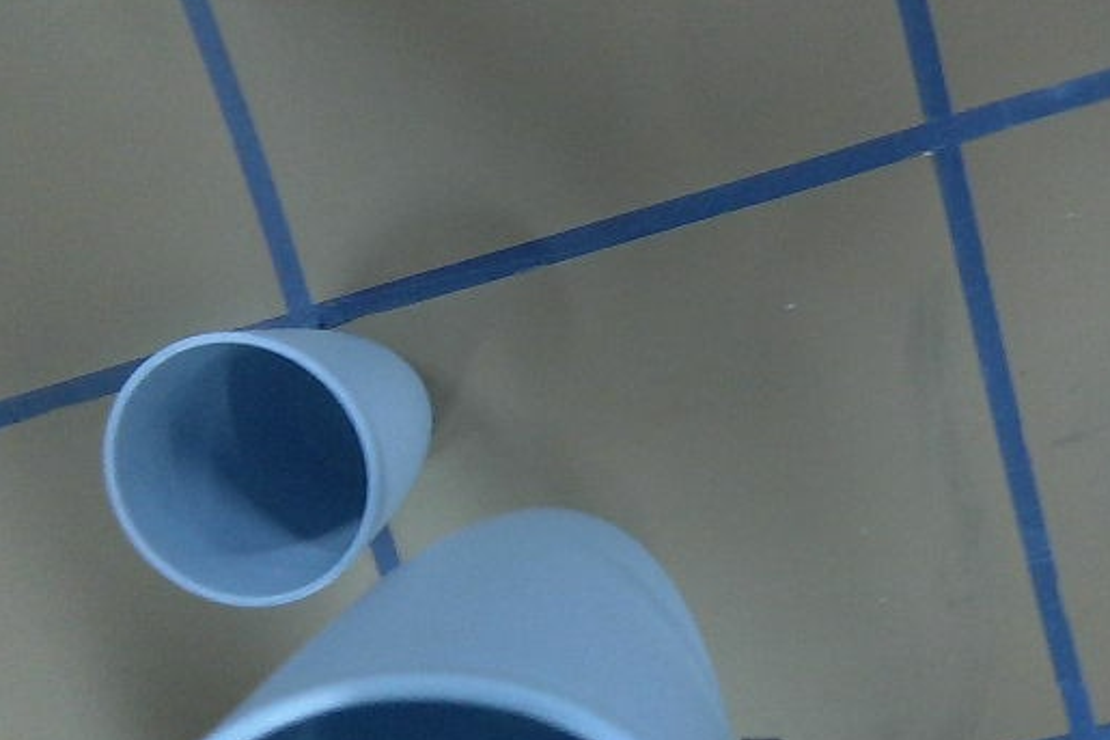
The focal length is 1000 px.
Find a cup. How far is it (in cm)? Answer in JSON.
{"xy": [266, 451], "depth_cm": 36.9}
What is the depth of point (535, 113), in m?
0.357
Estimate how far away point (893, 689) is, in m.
0.392
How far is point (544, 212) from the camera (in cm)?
36.4
